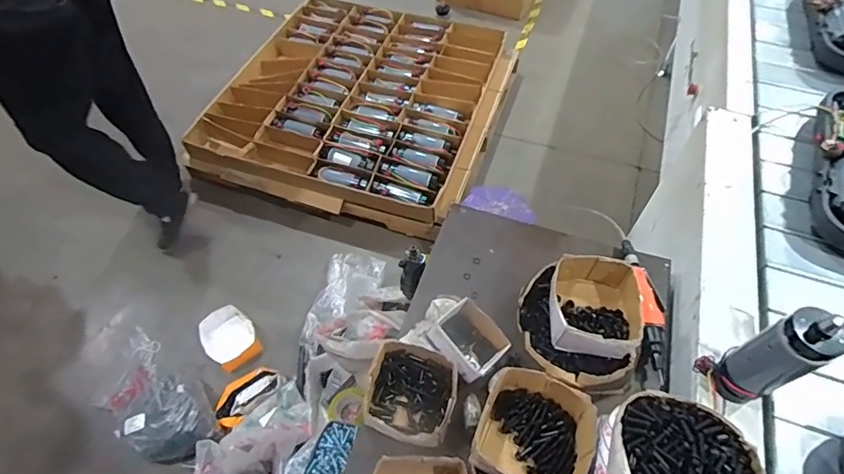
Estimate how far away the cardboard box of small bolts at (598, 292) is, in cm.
82.9
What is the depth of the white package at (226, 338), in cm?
153.1
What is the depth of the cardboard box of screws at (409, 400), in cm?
80.8
